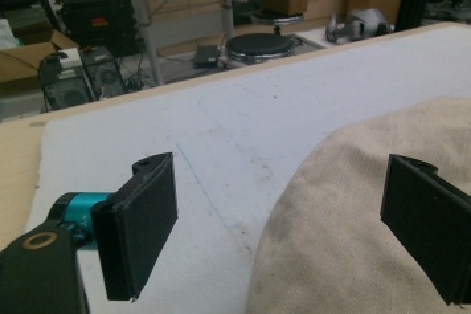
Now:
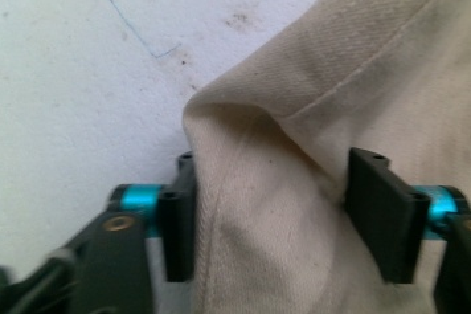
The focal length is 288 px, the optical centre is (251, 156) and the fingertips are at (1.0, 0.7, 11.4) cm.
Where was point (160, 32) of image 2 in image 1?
[231, 214]
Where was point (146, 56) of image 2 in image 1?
[221, 226]
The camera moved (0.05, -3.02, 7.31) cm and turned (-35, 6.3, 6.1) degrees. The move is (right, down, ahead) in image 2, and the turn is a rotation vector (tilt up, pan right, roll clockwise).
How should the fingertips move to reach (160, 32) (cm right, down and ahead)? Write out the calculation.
Match in image 1: (231, 214)
Lens distortion: small
Corrected for the turn = (231, 214) rotated by (35, -6.3, -6.1) degrees = (192, 34)
Disparity in x = 192 − 160 = 32 px
Pixels from centre = 192 − 251 = -59 px
Depth = (focal length × move right − pixels from centre × move ahead) ÷ disparity = (288 × 0.05 − (-59) × 7.31) ÷ 32 = (14.4 − (-431.29)) ÷ 32 = 445.69 ÷ 32 = 13.9 cm
Right of the camera = (x − centre x) × depth ÷ focal length = (160 − 251) × 13.9 ÷ 288 = -4.4 cm
Down from the camera = (y − centre y) × depth ÷ focal length = (32 − 156) × 13.9 ÷ 288 = -6.0 cm
Offset = (right, down, depth) − fingertips = (-4.4, -6.0, 13.9) − (1.0, 0.7, 11.4) = (-5.4, -6.7, 2.5) cm
Between the fingers? no
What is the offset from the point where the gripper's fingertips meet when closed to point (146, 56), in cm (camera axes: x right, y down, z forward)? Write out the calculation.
Match in image 1: (221, 226)
Lens distortion: small
Corrected for the turn = (221, 226) rotated by (35, -6.3, -6.1) degrees = (184, 48)
Disparity in x = 184 − 146 = 38 px
Pixels from centre = 184 − 251 = -67 px
Depth = (focal length × move right − pixels from centre × move ahead) ÷ disparity = (288 × 0.05 − (-67) × 7.31) ÷ 38 = (14.4 − (-489.77)) ÷ 38 = 504.17 ÷ 38 = 13.3 cm
Right of the camera = (x − centre x) × depth ÷ focal length = (146 − 251) × 13.3 ÷ 288 = -4.8 cm
Down from the camera = (y − centre y) × depth ÷ focal length = (56 − 156) × 13.3 ÷ 288 = -4.6 cm
Offset = (right, down, depth) − fingertips = (-4.8, -4.6, 13.3) − (1.0, 0.7, 11.4) = (-5.8, -5.3, 1.9) cm
Between the fingers? no
